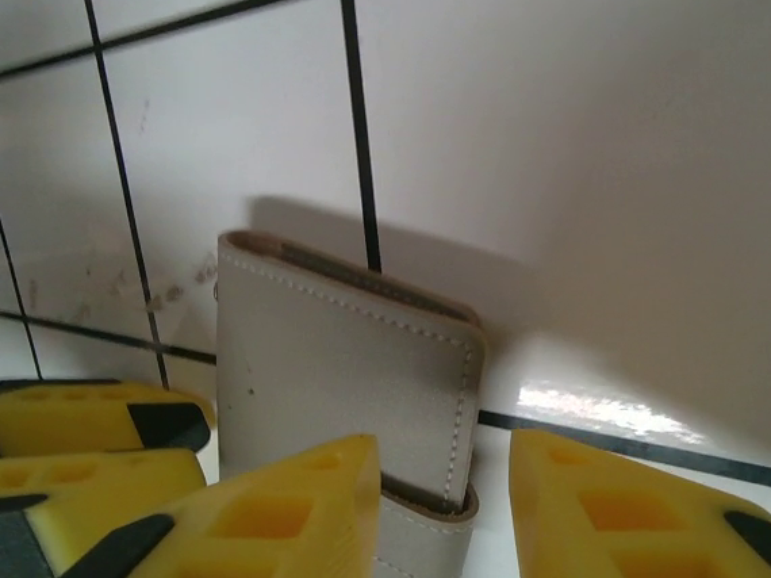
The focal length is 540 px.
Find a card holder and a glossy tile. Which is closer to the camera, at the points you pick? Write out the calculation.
Card holder: at (334, 351), depth ~ 12.1 cm
Glossy tile: at (61, 198), depth ~ 19.8 cm
Compare the depths: 12.1 < 19.8
Closer: card holder
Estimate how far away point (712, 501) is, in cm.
6.4
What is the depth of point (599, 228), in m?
0.101
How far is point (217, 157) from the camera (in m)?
0.149
